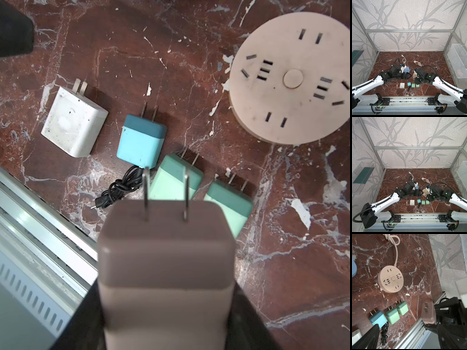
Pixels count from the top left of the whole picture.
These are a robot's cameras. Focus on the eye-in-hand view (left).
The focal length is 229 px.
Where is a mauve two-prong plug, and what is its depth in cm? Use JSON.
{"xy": [165, 260], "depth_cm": 6.3}
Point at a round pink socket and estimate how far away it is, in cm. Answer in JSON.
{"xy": [297, 83], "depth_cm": 18.5}
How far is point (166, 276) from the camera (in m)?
0.06
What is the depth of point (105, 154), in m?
0.27
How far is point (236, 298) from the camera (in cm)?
7.4
